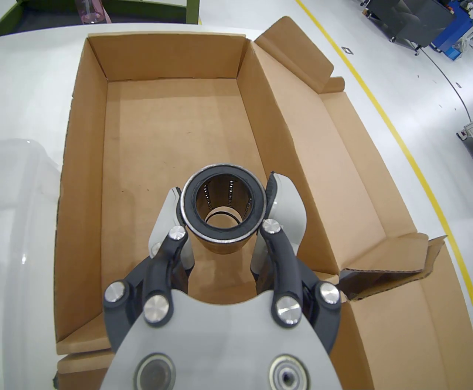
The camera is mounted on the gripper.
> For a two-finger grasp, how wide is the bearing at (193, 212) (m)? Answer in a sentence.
The span of the bearing at (193, 212) from edge to edge is 0.050 metres.
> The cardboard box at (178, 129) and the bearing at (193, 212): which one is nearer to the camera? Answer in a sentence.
Checking the cardboard box at (178, 129) against the bearing at (193, 212), the one with less depth is the bearing.
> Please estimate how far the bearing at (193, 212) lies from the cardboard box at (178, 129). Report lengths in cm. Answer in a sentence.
Measured in 3D, the distance from the bearing at (193, 212) to the cardboard box at (178, 129) is 18.0 centimetres.
